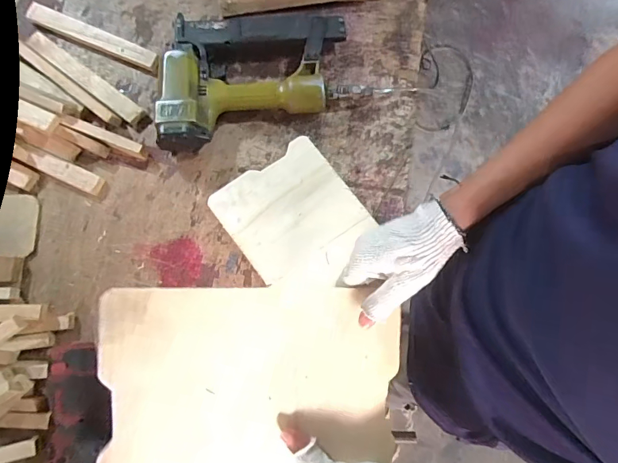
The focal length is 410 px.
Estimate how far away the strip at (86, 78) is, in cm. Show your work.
Endpoints: (31, 35), (140, 121)
Actual span ≈ 22.4 cm
Apparent span = sqrt((140 - 31)^2 + (121 - 35)^2) = 139 px
Depth = focal length * actual span / apparent span = 410 * 22.4 / 139 = 66.1 cm
